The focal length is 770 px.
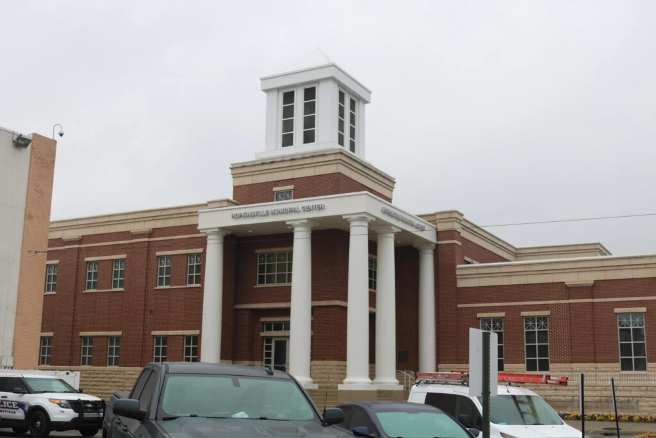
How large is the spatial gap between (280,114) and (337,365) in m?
13.0

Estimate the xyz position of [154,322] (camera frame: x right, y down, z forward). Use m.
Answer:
(-8.46, 5.02, 37.66)

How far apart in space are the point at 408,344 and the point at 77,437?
19117 millimetres

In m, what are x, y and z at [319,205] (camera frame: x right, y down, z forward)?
(-0.36, -0.56, 32.16)

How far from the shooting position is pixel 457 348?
36.1 meters

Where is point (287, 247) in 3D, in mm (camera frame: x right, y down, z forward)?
(-1836, 1293, 35500)

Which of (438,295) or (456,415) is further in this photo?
(438,295)

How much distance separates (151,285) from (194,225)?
378 cm

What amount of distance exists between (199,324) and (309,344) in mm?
7116

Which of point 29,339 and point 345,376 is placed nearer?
point 29,339

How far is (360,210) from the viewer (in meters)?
31.2

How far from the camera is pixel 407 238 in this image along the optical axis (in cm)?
3634

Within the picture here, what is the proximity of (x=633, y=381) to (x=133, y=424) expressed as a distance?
27.1m

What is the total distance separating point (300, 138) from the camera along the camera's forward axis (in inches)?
1475

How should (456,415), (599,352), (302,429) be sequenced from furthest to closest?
(599,352) → (456,415) → (302,429)

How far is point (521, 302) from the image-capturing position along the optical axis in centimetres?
3488

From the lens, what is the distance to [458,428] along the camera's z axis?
11.6 m

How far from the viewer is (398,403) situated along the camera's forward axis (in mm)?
12328

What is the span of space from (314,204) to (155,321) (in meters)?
11.0

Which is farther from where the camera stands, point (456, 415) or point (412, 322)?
point (412, 322)

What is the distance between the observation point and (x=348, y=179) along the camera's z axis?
35500mm

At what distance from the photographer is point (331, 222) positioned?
3319cm

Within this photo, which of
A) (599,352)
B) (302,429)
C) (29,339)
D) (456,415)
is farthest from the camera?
(599,352)
